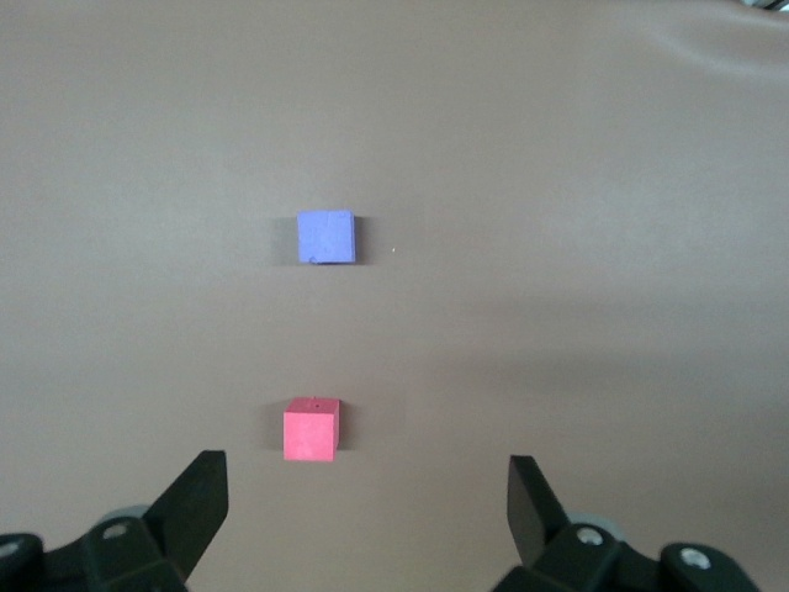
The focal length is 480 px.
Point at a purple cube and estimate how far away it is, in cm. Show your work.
Position in the image: (327, 241)
Edge pixels: (299, 238), (354, 236)
Span in pixels = √((354 − 299)² + (238 − 236)²) = 55 px
Actual span ≈ 6.4 cm
Distance from the camera = focal length × actual span / span in pixels = 480 × 6.4 / 55 = 55.9 cm
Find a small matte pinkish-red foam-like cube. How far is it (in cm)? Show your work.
Position in the image: (311, 431)
Edge pixels: (311, 398), (311, 460)
Span in pixels = 460 − 398 = 62 px
Actual span ≈ 7.5 cm
Distance from the camera = focal length × actual span / span in pixels = 480 × 7.5 / 62 = 58.1 cm
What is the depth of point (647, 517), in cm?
65.0
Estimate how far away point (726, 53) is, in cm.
59.7
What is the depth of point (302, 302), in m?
0.61
